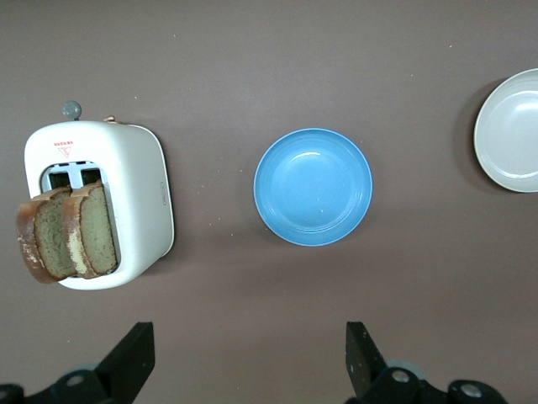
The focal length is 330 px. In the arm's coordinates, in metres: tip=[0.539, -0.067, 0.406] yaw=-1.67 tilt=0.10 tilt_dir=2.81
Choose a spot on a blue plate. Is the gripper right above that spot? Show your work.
Blue plate: pixel (313, 178)
Where the gripper would land: (271, 197)
Offset right in the picture ≈ 0.072 m
Offset up in the picture ≈ 0.029 m
Picture right, in the arm's axes = (cos(yaw), sin(yaw)) = (cos(-1.67), sin(-1.67)) = (-0.099, -0.995)
Picture up, in the arm's axes = (-sin(yaw), cos(yaw)) = (0.995, -0.099)
Move = offset right × picture right + offset up × picture up = 0.072 × (-0.099, -0.995) + 0.029 × (0.995, -0.099) = (0.022, -0.075) m
Goal = tip + move = (0.539, -0.067) + (0.022, -0.075) = (0.561, -0.142) m
Distance to move = √(0.022² + (-0.075)²) = 0.078 m
Lined up (within 0.02 m)? 0.078 ≥ 0.02, so no
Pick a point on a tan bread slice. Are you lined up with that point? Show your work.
Tan bread slice: pixel (39, 231)
Where the gripper would land: (271, 197)
Offset right in the picture ≈ -0.250 m
Offset up in the picture ≈ 0.002 m
Picture right, in the arm's axes = (cos(yaw), sin(yaw)) = (cos(-1.67), sin(-1.67)) = (-0.099, -0.995)
Picture up, in the arm's axes = (-sin(yaw), cos(yaw)) = (0.995, -0.099)
Move = offset right × picture right + offset up × picture up = -0.250 × (-0.099, -0.995) + 0.002 × (0.995, -0.099) = (0.027, 0.249) m
Goal = tip + move = (0.539, -0.067) + (0.027, 0.249) = (0.566, 0.182) m
Distance to move = √(0.027² + 0.249²) = 0.250 m
Lined up (within 0.02 m)? 0.250 ≥ 0.02, so no
